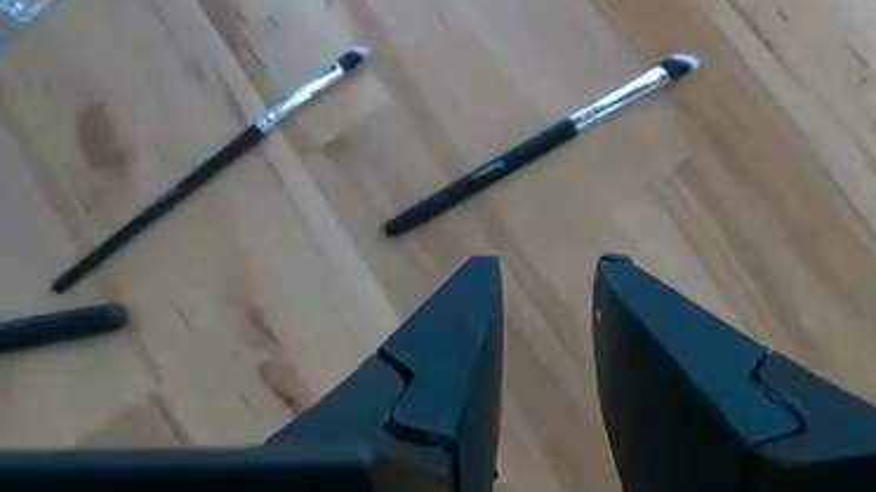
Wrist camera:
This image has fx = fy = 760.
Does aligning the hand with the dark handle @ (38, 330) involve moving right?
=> no
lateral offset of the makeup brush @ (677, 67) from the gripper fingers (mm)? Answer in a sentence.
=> The off-center distance of the makeup brush @ (677, 67) from the gripper centerline is 63 mm right.
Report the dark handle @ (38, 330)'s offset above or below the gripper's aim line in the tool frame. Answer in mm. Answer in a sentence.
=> For the arm to point straight at the dark handle @ (38, 330), its up/down shift in the gripper frame is 112 mm down.
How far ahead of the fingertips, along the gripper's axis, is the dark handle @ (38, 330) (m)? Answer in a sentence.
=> The forward distance from the fingertips along the gripper's axis to the dark handle @ (38, 330) is 0.155 m.
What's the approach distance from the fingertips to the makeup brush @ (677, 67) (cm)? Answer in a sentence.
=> Projected onto the approach axis, the distance from the fingertips to the makeup brush @ (677, 67) comes to 19.6 cm.
